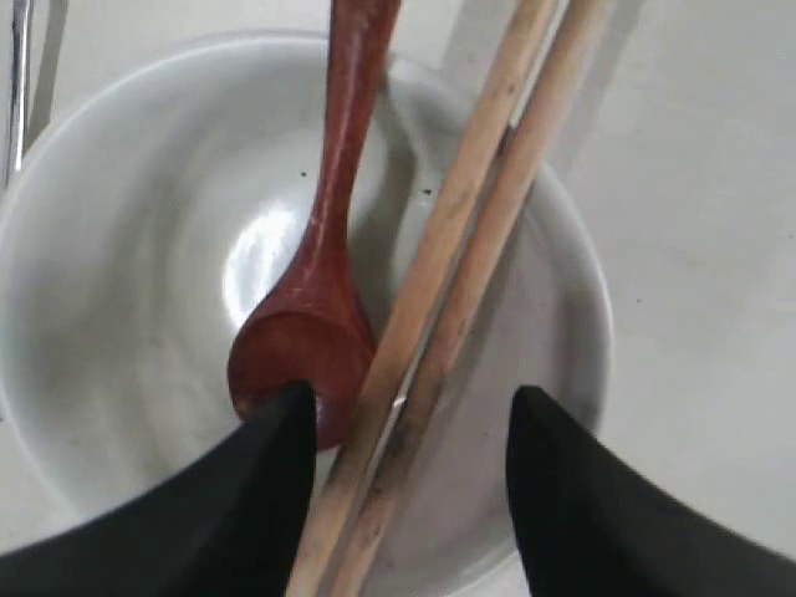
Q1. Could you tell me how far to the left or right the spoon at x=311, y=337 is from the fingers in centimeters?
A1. 2.2 centimeters left

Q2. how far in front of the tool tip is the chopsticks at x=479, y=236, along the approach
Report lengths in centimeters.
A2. ~1.8 centimeters

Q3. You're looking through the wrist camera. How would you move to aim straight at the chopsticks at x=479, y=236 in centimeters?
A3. 1.5 centimeters right, then 3.7 centimeters up

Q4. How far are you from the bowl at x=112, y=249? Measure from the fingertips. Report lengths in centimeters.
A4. ~8.4 centimeters

